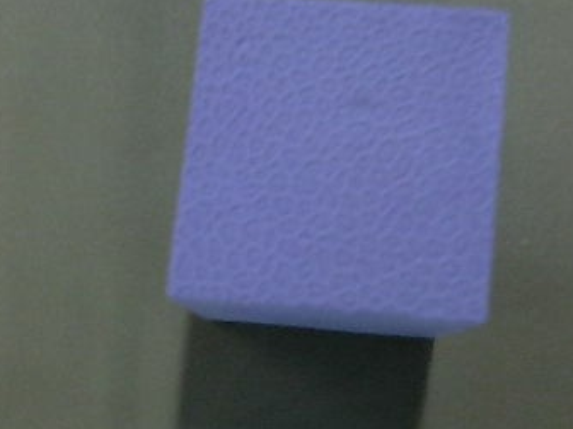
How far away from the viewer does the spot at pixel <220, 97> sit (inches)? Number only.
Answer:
6.0
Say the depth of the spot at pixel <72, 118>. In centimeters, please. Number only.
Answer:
21.6
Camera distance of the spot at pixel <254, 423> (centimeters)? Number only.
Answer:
20.1
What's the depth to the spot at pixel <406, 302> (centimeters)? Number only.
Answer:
14.3
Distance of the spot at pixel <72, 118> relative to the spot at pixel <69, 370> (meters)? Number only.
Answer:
0.069
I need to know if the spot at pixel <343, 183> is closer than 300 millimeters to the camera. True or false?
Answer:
True.
